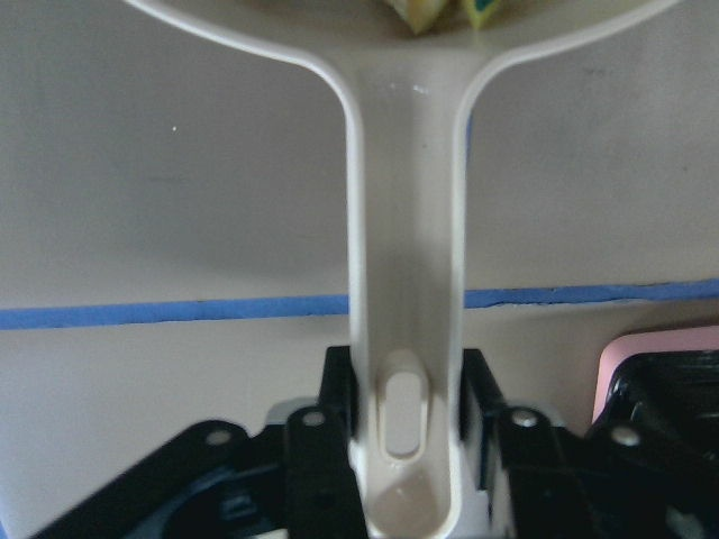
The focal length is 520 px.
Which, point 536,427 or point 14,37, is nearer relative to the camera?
point 536,427

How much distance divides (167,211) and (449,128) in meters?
0.115

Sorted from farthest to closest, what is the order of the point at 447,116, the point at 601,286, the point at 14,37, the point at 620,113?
the point at 601,286, the point at 620,113, the point at 14,37, the point at 447,116

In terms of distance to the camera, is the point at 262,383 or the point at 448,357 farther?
the point at 262,383

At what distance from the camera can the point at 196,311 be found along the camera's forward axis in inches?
8.36

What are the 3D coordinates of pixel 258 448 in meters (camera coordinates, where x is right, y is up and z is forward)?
(-0.021, -0.037, 0.106)

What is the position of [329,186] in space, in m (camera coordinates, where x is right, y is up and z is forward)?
(-0.013, 0.031, 0.200)

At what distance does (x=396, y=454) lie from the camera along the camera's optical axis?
5.97 inches

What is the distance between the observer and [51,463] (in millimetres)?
230

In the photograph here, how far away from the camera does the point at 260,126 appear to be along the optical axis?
19.1 centimetres

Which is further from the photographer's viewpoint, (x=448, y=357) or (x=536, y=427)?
(x=448, y=357)

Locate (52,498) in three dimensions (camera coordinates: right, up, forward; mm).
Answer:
(-142, -105, 235)

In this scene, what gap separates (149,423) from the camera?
0.227m

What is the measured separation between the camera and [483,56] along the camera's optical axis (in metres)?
0.138

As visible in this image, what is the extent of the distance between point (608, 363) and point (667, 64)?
0.124 m

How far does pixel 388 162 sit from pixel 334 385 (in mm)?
63

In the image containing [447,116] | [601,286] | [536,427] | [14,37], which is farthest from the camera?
[601,286]

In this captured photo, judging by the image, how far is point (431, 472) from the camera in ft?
0.496

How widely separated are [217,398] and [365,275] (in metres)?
0.114

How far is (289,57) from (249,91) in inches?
1.99

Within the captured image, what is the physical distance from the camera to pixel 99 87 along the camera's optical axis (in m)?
0.183

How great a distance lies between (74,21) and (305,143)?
8.6cm

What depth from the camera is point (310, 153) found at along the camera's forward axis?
19.6 centimetres
